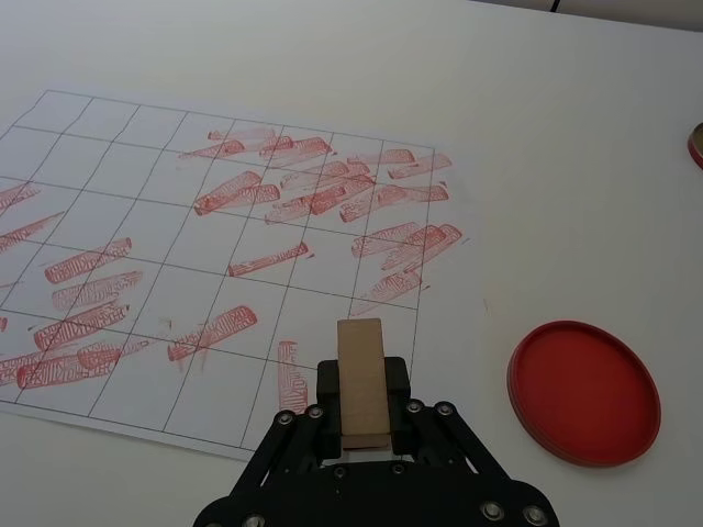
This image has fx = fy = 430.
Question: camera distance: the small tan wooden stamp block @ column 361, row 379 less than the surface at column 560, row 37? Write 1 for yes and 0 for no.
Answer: 1

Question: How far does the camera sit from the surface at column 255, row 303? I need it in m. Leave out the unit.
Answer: 0.212

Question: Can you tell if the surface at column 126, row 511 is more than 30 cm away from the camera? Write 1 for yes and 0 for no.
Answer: 0

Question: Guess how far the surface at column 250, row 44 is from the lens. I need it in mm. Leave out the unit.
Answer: 312

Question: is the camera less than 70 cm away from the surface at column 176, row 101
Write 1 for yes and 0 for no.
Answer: 1

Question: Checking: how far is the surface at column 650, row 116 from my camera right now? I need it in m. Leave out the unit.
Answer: 0.288

